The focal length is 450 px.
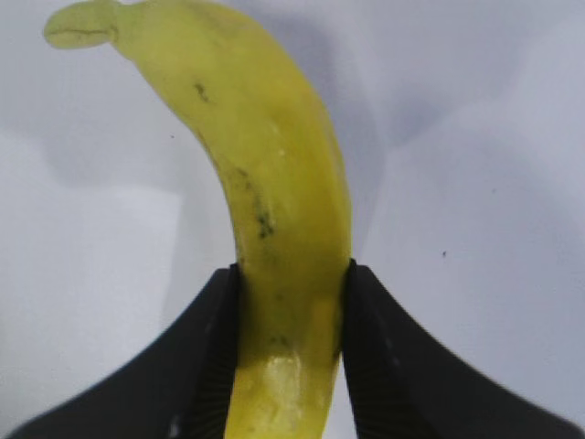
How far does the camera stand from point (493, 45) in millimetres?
180

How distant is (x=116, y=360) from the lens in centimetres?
17.3

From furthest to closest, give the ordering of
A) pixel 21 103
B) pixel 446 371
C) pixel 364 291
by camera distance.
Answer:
1. pixel 21 103
2. pixel 364 291
3. pixel 446 371

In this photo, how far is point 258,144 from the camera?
10.5 centimetres

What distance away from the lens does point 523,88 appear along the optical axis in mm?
182

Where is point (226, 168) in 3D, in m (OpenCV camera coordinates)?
(-0.016, -0.008, 0.108)

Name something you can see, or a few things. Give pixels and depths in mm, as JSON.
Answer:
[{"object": "banana", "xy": [274, 183], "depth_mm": 105}]

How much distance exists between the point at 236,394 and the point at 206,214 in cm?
7.5

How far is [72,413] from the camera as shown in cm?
6.1

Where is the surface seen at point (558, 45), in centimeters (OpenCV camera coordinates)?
(10.6, -6.3, 18.2)

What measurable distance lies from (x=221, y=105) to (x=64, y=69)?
0.095 meters

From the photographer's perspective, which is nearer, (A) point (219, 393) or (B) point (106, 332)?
(A) point (219, 393)

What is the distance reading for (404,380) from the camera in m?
0.070

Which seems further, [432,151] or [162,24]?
[432,151]

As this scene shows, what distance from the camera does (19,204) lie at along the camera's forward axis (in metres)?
0.168

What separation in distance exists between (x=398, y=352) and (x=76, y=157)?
0.462 ft

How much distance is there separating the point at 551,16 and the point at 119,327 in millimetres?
210

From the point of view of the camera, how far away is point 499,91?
181 millimetres
